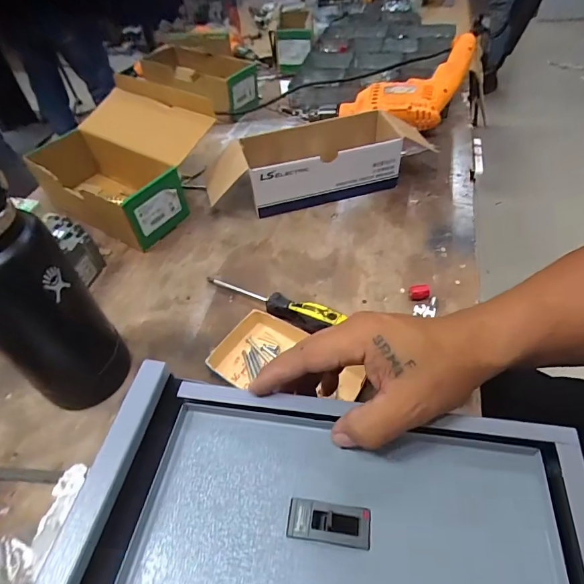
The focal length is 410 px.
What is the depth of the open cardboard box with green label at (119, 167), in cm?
62.4
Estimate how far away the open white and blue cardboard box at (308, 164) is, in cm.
61.6
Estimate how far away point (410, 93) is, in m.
0.690
